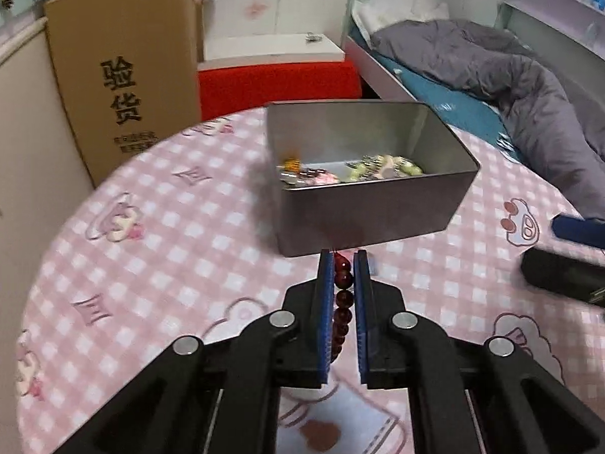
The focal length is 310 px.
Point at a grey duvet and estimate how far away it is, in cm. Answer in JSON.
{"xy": [572, 142], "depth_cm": 68.9}
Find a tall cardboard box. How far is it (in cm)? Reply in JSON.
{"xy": [123, 35], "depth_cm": 61.1}
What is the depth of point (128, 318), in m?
0.151
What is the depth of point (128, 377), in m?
0.124
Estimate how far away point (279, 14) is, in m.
1.393
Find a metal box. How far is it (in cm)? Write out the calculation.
Position in the image: (325, 133)
Endpoints: (368, 100), (381, 242)
Span in the image = sqrt((381 - 368)^2 + (242 - 100)^2) = 143 px
Physical span: about 11.5 cm
Distance = focal length * physical span / span in the image = 310 * 11.5 / 143 = 24.9 cm
